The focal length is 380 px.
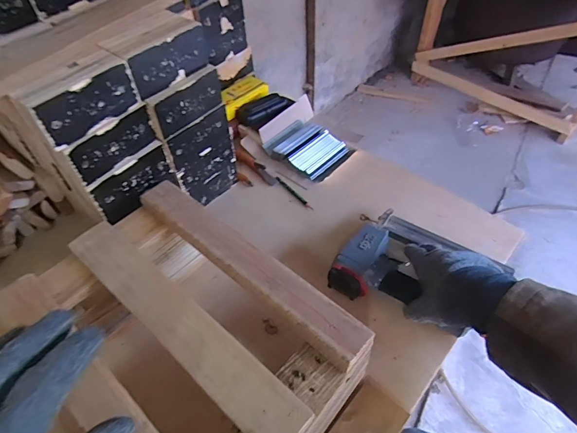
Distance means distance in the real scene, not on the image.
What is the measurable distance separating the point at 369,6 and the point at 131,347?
5.439ft

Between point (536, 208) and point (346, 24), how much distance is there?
41.73 inches

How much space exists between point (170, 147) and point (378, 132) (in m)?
1.367

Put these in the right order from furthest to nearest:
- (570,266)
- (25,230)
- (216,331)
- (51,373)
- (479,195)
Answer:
(479,195), (570,266), (25,230), (216,331), (51,373)

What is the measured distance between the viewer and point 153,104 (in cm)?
49.2

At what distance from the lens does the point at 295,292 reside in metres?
0.419

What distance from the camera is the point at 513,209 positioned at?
4.710 feet

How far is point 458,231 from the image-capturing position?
663 mm

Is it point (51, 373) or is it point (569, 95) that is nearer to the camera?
point (51, 373)

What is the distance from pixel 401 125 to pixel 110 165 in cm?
148.8

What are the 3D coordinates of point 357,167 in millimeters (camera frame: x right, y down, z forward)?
(134, -94, 736)

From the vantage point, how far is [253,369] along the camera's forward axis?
1.199 ft

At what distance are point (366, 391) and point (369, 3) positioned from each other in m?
1.645

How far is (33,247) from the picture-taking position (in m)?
0.662

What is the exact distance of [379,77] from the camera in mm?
1952

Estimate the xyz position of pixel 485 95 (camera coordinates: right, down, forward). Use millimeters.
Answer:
(893, -548, 1725)

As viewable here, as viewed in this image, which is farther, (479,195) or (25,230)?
(479,195)

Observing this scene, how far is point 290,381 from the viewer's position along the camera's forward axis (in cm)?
37.9

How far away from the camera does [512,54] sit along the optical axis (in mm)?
1848

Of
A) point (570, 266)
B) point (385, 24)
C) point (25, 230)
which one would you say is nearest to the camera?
point (25, 230)

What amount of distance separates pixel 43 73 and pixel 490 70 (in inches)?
82.85

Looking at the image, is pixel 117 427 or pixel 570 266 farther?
pixel 570 266

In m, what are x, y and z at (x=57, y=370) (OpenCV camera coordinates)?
(-0.132, 0.088, 0.218)
